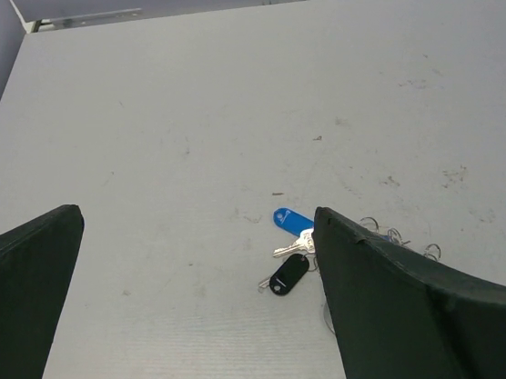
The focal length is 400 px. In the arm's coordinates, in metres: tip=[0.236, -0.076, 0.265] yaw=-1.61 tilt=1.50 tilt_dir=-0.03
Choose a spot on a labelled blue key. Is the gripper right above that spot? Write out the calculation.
Labelled blue key: at (290, 222)
Spot straight below the gripper: (237, 347)
Gap right in the image: about 0.060 m
Gap up in the image: about 0.123 m
Image right, in the arm's axes = (cos(yaw), sin(yaw)) = (cos(-1.61), sin(-1.61)) = (-0.039, -0.999)
Image up, in the arm's axes = (-sin(yaw), cos(yaw)) = (0.999, -0.039)
Move = gap right * image right + gap up * image up = 0.060 * (-0.039, -0.999) + 0.123 * (0.999, -0.039) = (0.121, -0.065) m
Goal = tip + move = (0.236, -0.076) + (0.121, -0.065) = (0.357, -0.141) m
Length of the move = sqrt(0.121^2 + (-0.065)^2) = 0.137 m
Lined up (within 0.02 m)? 0.137 >= 0.02, so no
